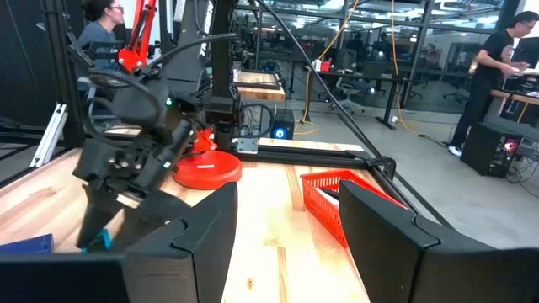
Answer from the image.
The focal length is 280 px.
- Distance of the blue block at (40,244) from the gripper fingertips, in meters? A rough figure will do.
- 0.39 m
- What's the straight-line gap from fingertip to the red tray at (326,179), in meters? A rough figure will do.
- 0.43 m
